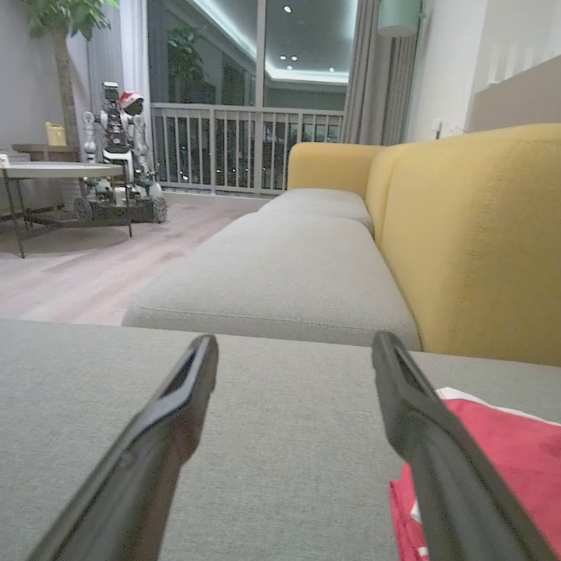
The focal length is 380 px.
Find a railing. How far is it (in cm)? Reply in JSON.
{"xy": [224, 145], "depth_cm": 407.1}
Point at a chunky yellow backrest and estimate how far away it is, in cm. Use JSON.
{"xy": [532, 207], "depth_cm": 54.6}
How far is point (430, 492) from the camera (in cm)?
7.0
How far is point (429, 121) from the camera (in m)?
2.501
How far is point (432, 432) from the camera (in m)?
0.076
